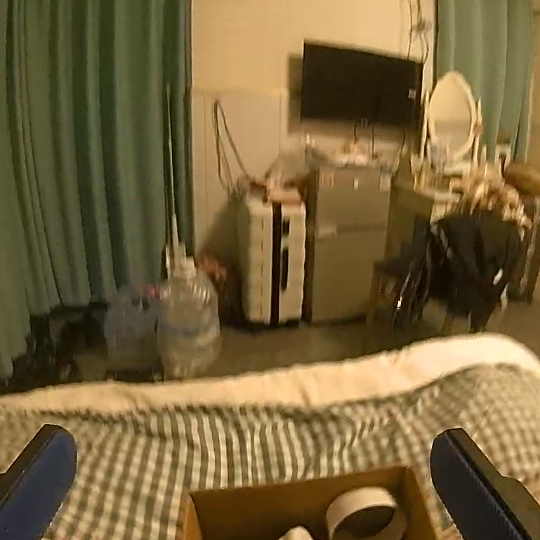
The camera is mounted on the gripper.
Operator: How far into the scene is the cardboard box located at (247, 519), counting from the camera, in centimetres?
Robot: 39.9 cm
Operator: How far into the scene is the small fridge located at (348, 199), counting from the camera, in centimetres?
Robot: 197.0 cm
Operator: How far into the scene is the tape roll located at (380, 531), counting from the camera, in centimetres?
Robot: 40.5 cm
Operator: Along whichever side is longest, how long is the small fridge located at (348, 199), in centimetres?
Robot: 77.5 cm
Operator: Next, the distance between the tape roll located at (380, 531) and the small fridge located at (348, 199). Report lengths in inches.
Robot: 69.5 in
